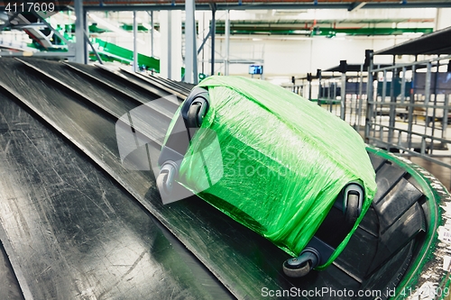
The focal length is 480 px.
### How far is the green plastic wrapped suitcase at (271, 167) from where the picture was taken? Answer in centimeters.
99.5

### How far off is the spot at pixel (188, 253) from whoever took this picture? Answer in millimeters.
1020

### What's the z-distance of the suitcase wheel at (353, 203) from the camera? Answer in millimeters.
909

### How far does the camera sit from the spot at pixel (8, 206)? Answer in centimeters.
99.8

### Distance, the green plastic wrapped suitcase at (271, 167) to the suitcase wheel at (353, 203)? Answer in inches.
7.2

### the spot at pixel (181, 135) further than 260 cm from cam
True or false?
false

